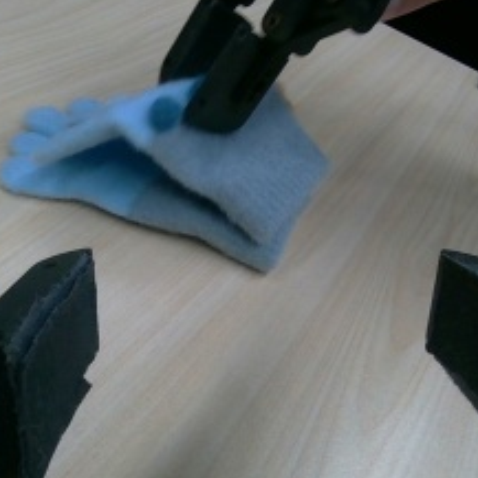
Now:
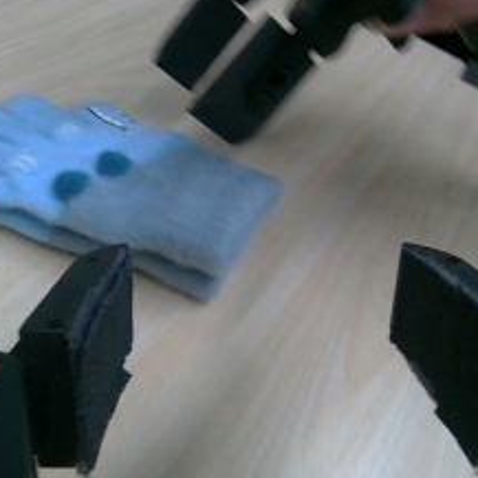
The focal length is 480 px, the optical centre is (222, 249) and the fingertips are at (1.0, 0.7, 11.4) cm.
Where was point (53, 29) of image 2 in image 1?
[106, 39]
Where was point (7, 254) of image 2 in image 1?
[91, 227]
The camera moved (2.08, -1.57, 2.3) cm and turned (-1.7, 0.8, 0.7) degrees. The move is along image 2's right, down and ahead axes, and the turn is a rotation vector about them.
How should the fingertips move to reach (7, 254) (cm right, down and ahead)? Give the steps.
In image 1: (91, 227)
Lens distortion: small
With the camera's turn undone = (91, 227) rotated by (1.7, -0.8, -0.7) degrees = (83, 214)
Shift in x = 83 - 7 = 76 px
Pixels from centre = 83 - 222 = -139 px
Depth = (focal length * move right - pixels from centre * move ahead) / shift = (480 * 2.08 - (-139) * 2.3) / 76 = (998.4 - (-319.7)) / 76 = 1318.1 / 76 = 17.3 cm
Right of the camera = (x - centre x) * depth / focal length = (7 - 222) * 17.3 / 480 = -7.7 cm
Down from the camera = (y - centre y) * depth / focal length = (254 - 249) * 17.3 / 480 = 0.2 cm
Offset = (right, down, depth) - fingertips = (-7.7, 0.2, 17.3) - (1.0, 0.7, 11.4) = (-8.7, -0.5, 5.9) cm
Between the fingers? no
